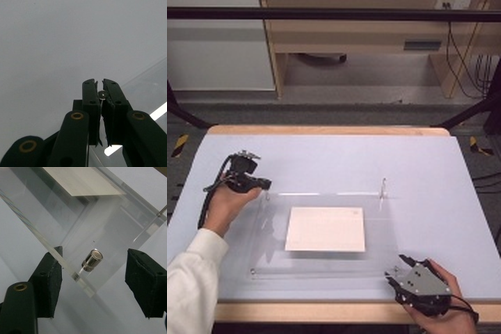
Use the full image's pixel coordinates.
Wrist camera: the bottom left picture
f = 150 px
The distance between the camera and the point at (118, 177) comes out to 300 millimeters.
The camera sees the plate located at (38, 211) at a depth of 162 millimeters.
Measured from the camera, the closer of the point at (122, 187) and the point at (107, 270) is the point at (107, 270).
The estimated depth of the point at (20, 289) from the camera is 65 millimeters.
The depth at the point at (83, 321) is 109 millimeters.
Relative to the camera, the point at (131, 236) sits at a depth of 195 millimeters.
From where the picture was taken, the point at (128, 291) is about 139 millimeters away.
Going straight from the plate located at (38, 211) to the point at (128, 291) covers 122 millimeters.
